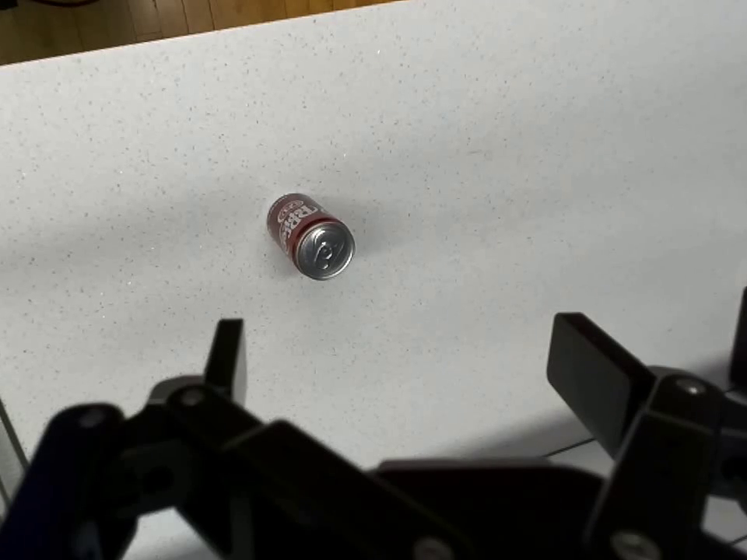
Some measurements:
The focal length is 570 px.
width of the can? Roughly is fine.
About 5cm across.
So how far away from us is the can in this picture? Roughly is fine.
Approximately 48cm.
